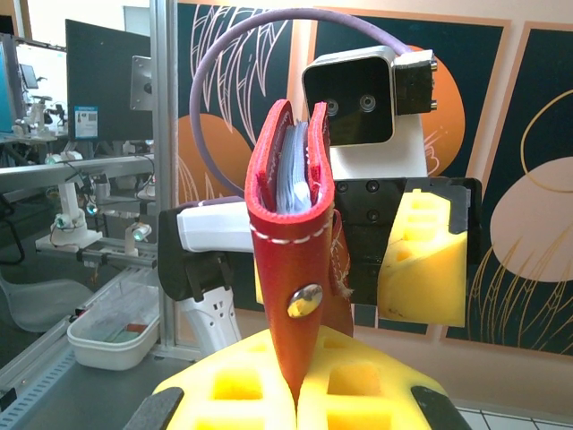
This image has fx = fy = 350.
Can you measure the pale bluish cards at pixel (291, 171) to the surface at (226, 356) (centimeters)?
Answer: Close to 4.2 cm.
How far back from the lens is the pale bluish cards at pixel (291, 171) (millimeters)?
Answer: I'd say 78 mm.
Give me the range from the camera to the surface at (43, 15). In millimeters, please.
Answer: The depth is 4202 mm.
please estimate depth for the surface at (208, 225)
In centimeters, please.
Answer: It's about 41.5 cm away.
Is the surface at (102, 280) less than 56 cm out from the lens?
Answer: No
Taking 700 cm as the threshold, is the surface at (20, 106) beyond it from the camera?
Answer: No
